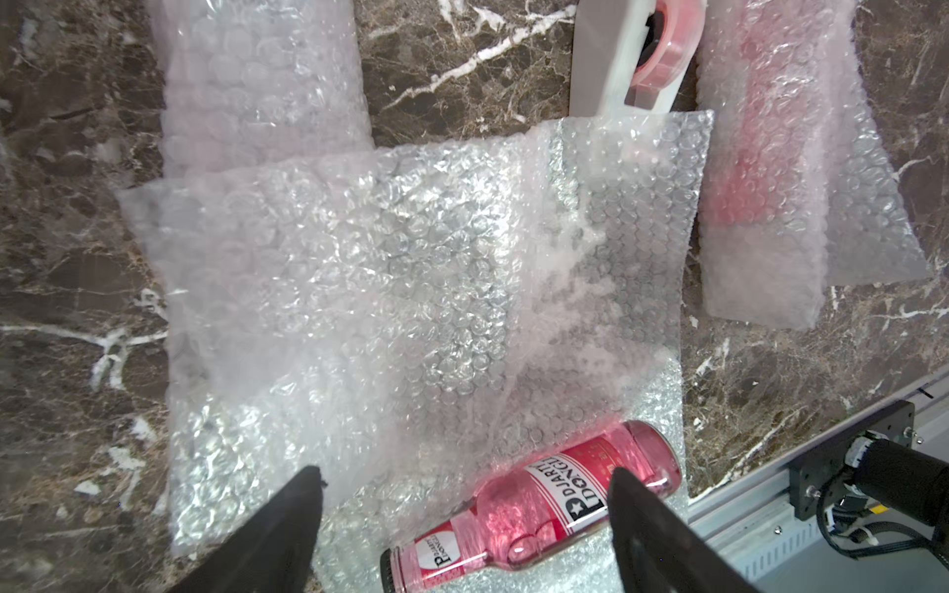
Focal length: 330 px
Operator: Where does the red bottle lie vertically with respect to the gripper's line of approach, according to the wrist camera? (in m) Format: JSON Positive means down.
Robot: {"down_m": 0.109}
Operator: how much to nudge the hand left or right for the red bottle
(in m) Format: JSON Positive means right.
Robot: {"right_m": 0.048}
Operator: Checking alignment with the bubble wrap at x=802, y=215: does the arm go left or right? Format: JSON
Robot: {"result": "right"}
Operator: How far is the red bottle in front of your fingers, counting only the gripper's forward direction? (in m) Format: JSON
Robot: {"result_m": 0.065}
Operator: How far forward, along the gripper's axis, is the bubble wrap at x=802, y=215 from the tips of the jaws? (in m) Format: JSON
Robot: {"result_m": 0.153}
